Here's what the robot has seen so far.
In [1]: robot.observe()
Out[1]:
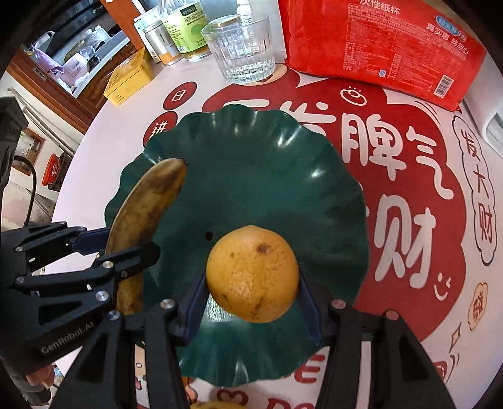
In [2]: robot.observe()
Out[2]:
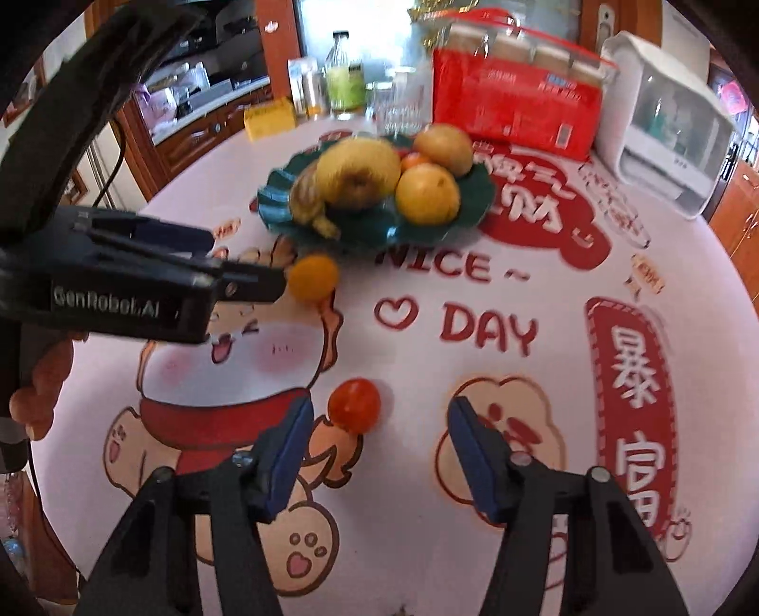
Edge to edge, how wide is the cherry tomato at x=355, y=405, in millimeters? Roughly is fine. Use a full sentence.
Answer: The span of the cherry tomato at x=355, y=405 from edge to edge is 28 millimetres.
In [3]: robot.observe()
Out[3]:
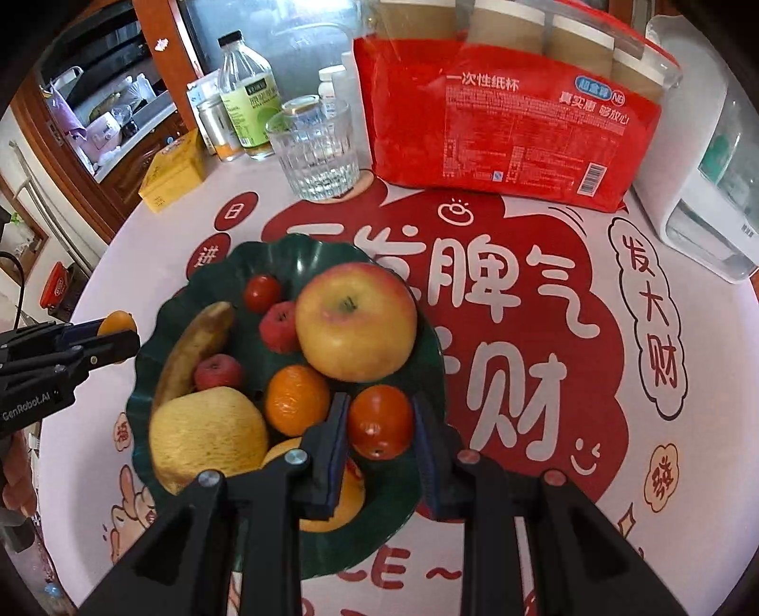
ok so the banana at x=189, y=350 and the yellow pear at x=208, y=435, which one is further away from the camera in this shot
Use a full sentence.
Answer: Of the banana at x=189, y=350 and the yellow pear at x=208, y=435, the more distant from the viewpoint is the banana.
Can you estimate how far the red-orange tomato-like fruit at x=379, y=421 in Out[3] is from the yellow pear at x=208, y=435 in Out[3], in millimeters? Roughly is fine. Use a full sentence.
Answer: The 3D distance between the yellow pear at x=208, y=435 in Out[3] and the red-orange tomato-like fruit at x=379, y=421 in Out[3] comes to 79 millimetres.
